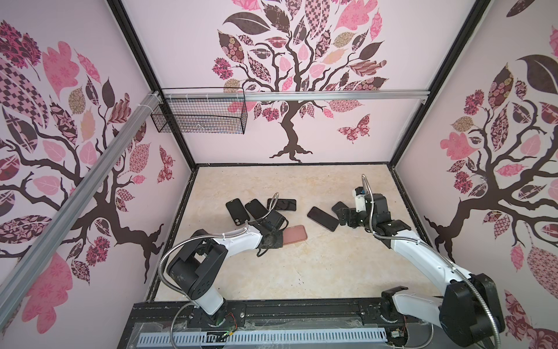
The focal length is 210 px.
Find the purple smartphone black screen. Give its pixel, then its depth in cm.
(324, 218), 101.7 cm
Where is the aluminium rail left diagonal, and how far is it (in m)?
(119, 149), 0.674 m
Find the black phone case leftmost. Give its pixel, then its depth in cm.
(236, 209), 103.5 cm
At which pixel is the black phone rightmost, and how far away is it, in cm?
(339, 205), 105.3 cm
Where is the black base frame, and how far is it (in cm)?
(365, 313), 75.1 cm
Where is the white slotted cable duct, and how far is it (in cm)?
(142, 339), 71.0 cm
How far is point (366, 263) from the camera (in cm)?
87.9
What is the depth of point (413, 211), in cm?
108.9
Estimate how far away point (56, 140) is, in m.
0.521
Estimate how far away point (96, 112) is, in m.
0.634
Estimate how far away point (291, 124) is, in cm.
109.9
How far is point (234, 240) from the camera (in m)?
0.543
